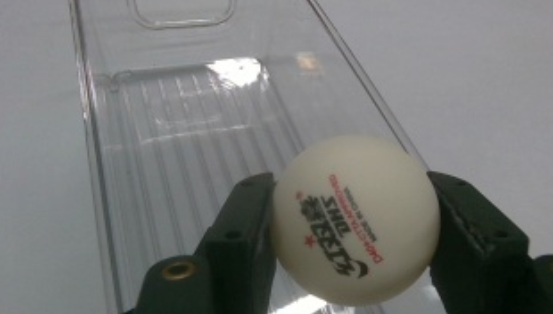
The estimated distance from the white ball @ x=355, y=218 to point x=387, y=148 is 17mm.
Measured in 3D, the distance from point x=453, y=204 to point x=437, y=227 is 5mm.
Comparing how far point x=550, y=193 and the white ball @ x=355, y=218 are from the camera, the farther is point x=550, y=193.
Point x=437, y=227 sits 72mm from the camera.
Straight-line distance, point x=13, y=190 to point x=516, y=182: 269mm.
